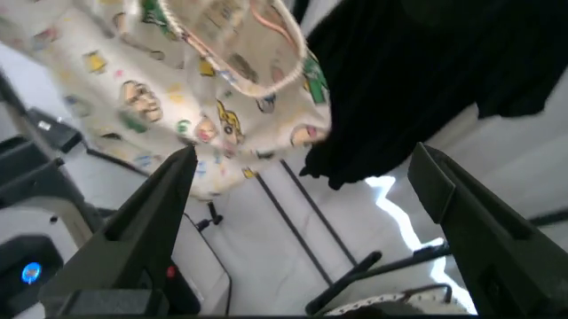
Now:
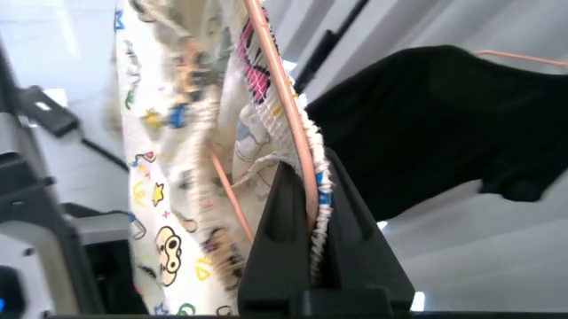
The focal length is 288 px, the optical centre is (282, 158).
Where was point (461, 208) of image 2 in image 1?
[467, 144]
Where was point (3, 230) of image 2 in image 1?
[27, 204]
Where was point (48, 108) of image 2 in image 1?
[50, 126]
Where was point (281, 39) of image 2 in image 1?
hidden
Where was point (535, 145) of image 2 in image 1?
[522, 51]
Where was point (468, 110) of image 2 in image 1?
[448, 29]
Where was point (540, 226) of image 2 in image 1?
[548, 143]
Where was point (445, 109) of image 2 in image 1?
[426, 33]
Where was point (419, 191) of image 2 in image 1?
[418, 127]
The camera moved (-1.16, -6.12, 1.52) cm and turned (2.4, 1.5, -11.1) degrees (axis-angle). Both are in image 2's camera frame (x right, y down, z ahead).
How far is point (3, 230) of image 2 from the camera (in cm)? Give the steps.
Match in image 1: (27, 204)
Lens distortion: too large to triangulate
Estimated depth ≈ 26.8 cm
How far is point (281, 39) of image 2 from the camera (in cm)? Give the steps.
Match in image 1: hidden, so can't triangulate
Estimated depth ≈ 160.1 cm
